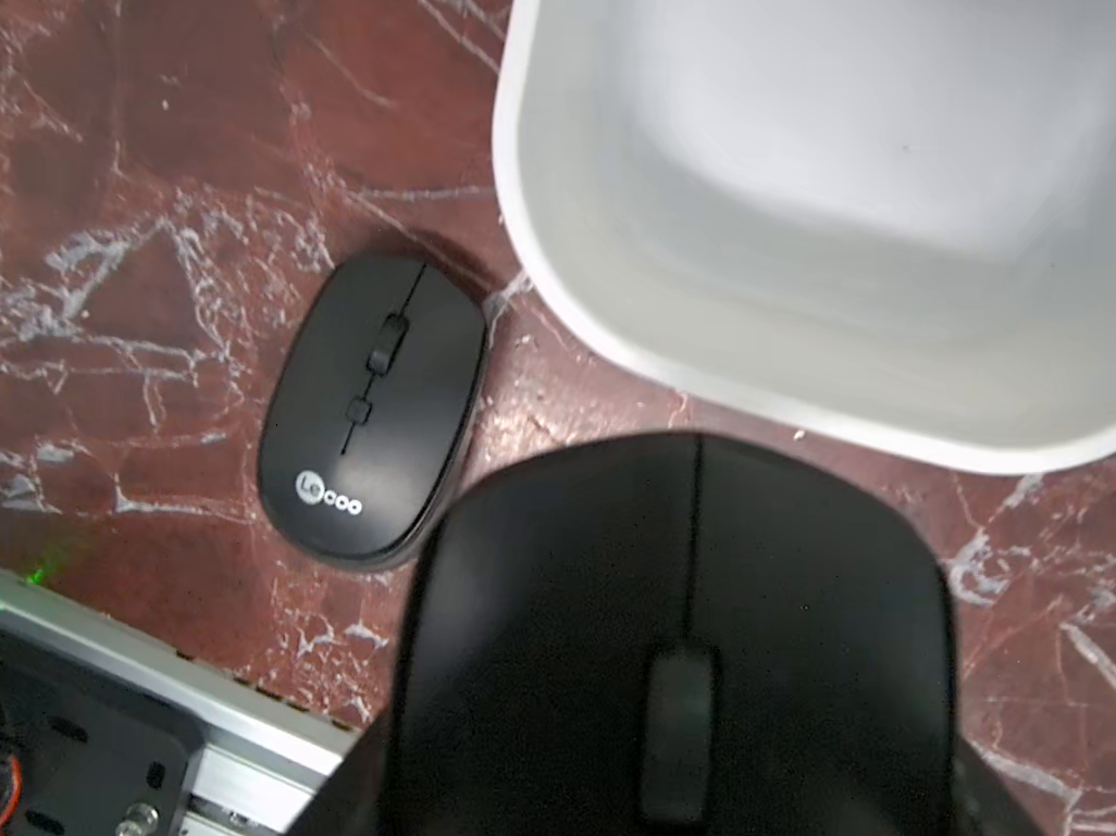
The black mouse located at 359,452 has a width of 5.6 cm.
